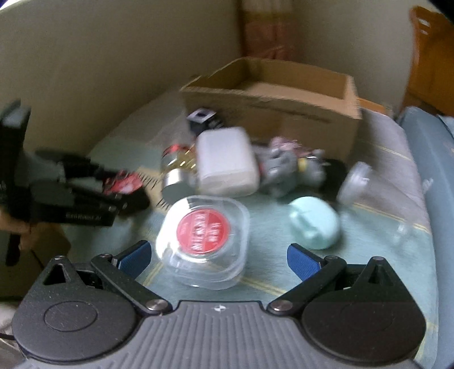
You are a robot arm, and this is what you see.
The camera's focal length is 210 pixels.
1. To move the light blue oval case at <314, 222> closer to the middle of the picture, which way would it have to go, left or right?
left
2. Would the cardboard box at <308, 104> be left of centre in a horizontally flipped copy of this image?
yes
